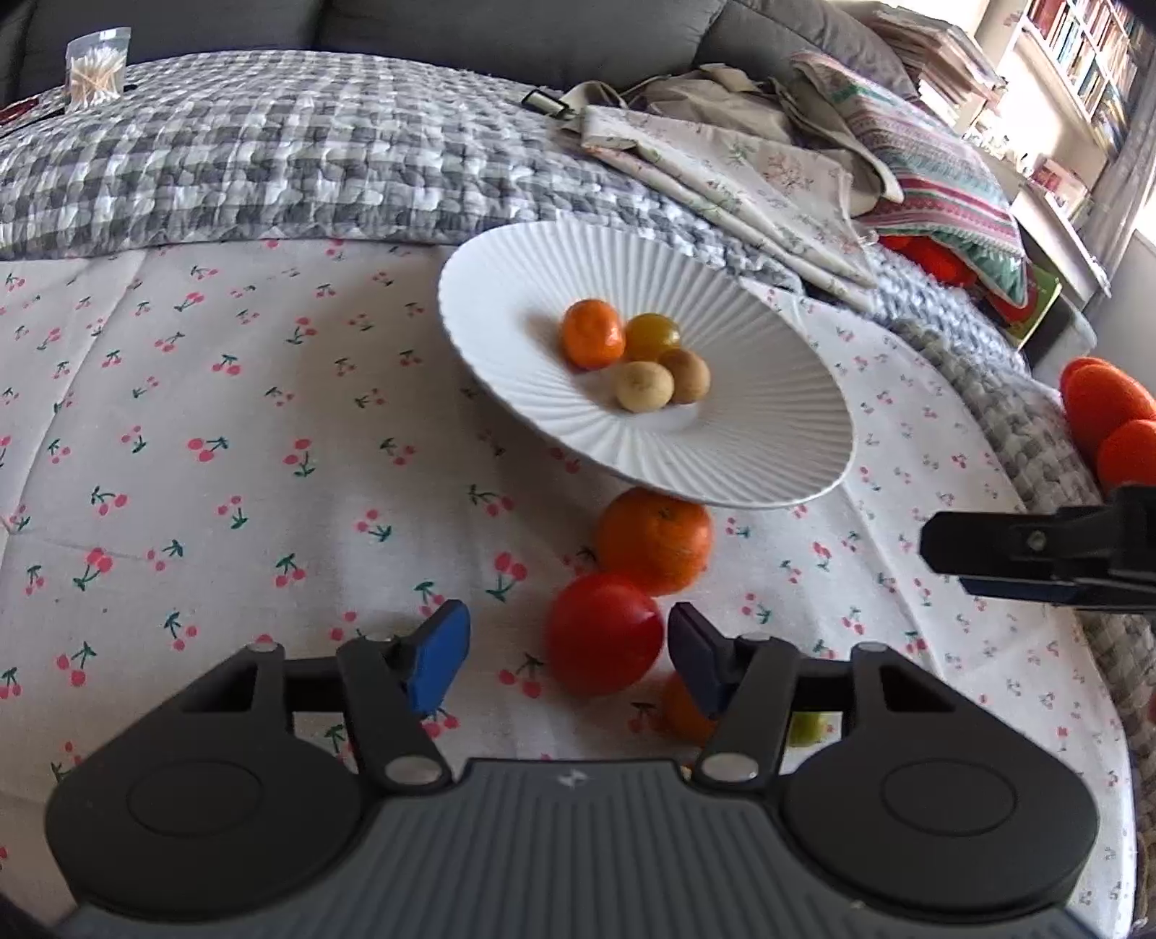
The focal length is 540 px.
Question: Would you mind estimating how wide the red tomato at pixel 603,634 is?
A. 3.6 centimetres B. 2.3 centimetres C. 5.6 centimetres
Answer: A

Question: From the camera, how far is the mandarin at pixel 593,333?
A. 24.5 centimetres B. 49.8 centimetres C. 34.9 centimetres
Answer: A

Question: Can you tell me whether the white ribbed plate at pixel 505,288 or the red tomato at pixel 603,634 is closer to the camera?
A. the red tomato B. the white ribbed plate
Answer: A

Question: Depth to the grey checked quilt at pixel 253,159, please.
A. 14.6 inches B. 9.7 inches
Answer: B

